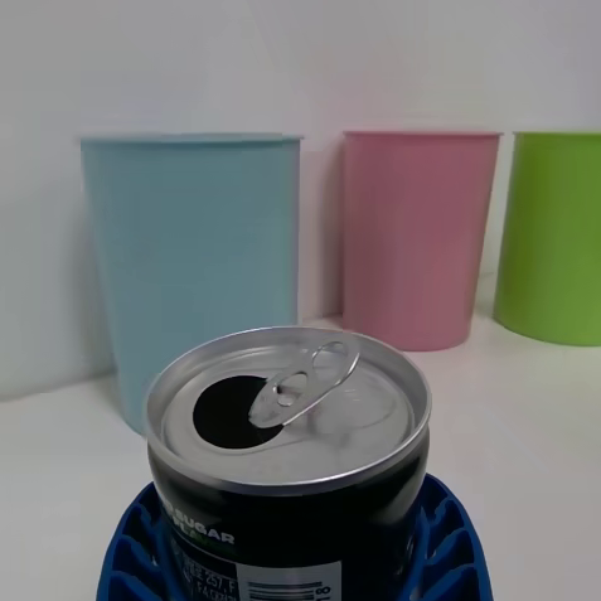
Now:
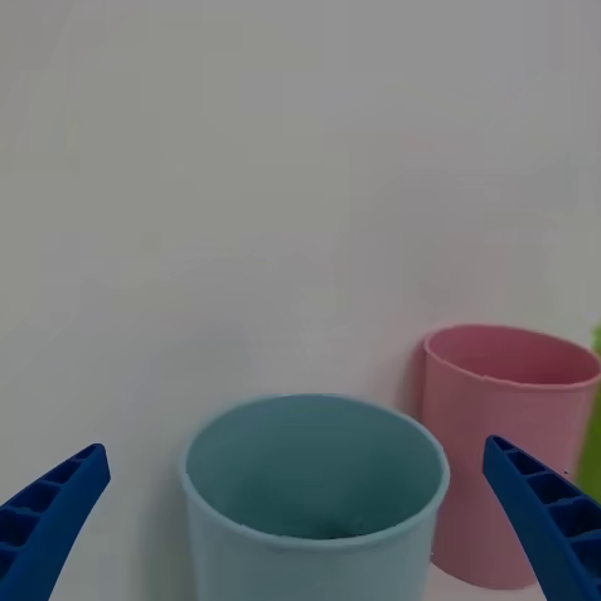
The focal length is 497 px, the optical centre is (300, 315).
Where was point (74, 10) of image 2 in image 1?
out of view
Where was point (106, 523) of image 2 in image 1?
[30, 228]
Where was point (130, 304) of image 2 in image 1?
[39, 18]
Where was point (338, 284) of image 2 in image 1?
[250, 53]
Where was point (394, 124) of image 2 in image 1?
out of view
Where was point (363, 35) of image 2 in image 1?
out of view
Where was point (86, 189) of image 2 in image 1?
out of view
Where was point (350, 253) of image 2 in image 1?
[262, 25]
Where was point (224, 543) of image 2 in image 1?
[89, 159]
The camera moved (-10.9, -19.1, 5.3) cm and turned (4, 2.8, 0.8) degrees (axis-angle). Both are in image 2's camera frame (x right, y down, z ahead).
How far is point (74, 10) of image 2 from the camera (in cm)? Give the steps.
Match in image 1: out of view, so can't triangulate
Estimated depth: about 27.2 cm
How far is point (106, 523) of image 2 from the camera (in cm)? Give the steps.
Match in image 1: (30, 228)
Lens distortion: small
Without the rotation = (30, 228) rotated by (-4, -2.8, -0.8) degrees = (-1, 265)
Shift in y = 265 - 523 = -258 px
Pixels from centre = 265 - 315 = -50 px
Depth = (focal length * move down - pixels from centre * move ahead) / shift = (497 * (-19.1) - (-50) * 5.3) / (-258) = (-9492.7 - (-265)) / (-258) = -9227.7 / (-258) = 35.8 cm
